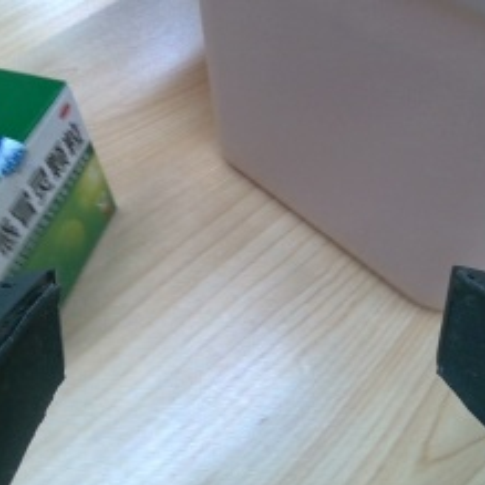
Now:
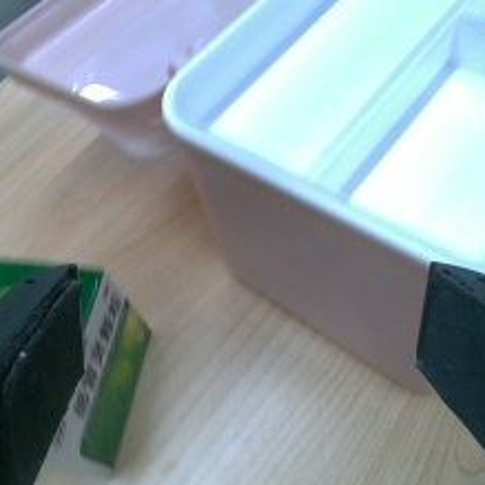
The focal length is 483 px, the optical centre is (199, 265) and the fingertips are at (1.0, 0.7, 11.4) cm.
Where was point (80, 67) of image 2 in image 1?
out of view
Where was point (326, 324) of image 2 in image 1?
[329, 223]
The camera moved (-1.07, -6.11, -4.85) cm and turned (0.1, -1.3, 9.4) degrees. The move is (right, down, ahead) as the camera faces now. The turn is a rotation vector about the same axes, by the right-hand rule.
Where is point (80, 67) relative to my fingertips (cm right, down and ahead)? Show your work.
Match in image 1: out of view, so can't triangulate
Depth ≈ 29.5 cm
Right of the camera = (x - centre x) × depth / focal length = (80 - 199) × 29.5 / 483 = -7.3 cm
Down from the camera = (y - centre y) × depth / focal length = (67 - 265) × 29.5 / 483 = -12.1 cm
Offset = (right, down, depth) - fingertips = (-7.3, -12.1, 29.5) - (1.0, 0.7, 11.4) = (-8.3, -12.8, 18.1) cm
Between the fingers? no
